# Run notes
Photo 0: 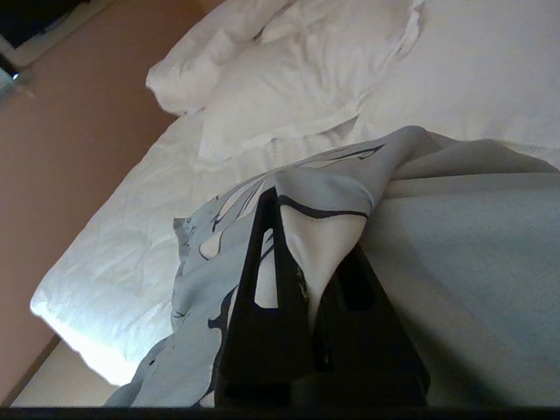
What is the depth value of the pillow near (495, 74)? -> It's about 634 millimeters away.
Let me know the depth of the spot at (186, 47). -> The camera is 1463 millimeters from the spot at (186, 47).
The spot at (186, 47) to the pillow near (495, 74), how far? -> Roughly 1179 millimeters in a straight line.
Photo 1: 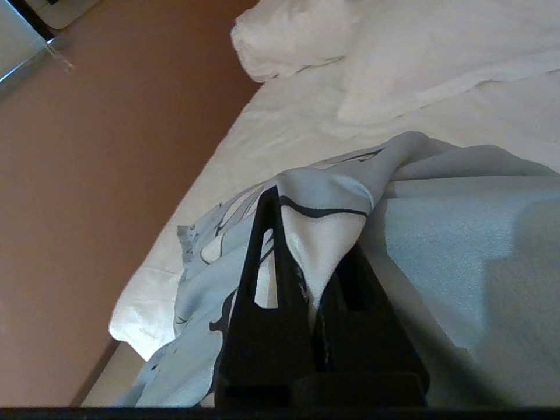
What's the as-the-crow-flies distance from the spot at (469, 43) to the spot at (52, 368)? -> Roughly 1770 millimeters.
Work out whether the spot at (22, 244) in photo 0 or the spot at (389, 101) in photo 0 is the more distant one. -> The spot at (22, 244) in photo 0, by depth.
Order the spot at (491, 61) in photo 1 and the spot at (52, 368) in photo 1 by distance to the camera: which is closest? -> Closer: the spot at (491, 61) in photo 1
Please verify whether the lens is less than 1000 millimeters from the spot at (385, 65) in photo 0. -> Yep
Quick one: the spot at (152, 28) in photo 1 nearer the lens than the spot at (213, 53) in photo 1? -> Yep
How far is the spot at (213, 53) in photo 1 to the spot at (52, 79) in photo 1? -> The distance is about 914 millimeters.
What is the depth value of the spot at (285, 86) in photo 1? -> Close to 1204 millimeters.
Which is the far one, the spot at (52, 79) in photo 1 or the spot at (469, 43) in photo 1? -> It would be the spot at (52, 79) in photo 1.
